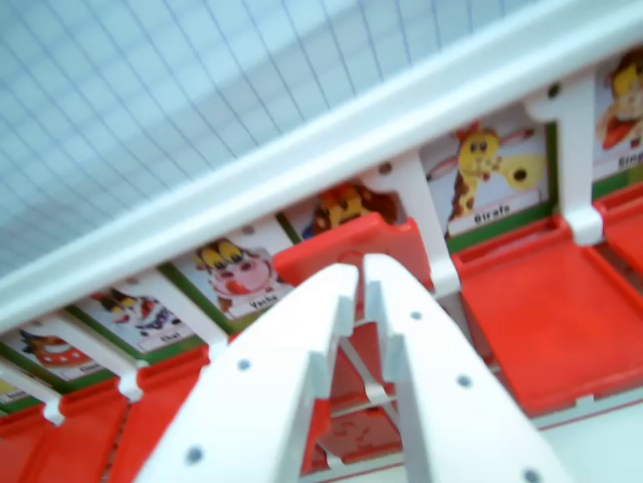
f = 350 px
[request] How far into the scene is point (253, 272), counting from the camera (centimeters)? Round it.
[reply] The depth is 9 centimeters.
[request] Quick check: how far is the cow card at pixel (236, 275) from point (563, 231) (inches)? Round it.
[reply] ~3 inches
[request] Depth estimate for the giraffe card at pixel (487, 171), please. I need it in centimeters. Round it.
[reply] 7 centimeters.
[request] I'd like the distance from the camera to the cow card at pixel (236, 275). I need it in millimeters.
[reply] 88 millimeters.
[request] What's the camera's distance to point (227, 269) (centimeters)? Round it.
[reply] Maybe 9 centimeters.
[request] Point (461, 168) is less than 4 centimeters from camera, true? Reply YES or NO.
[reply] NO.
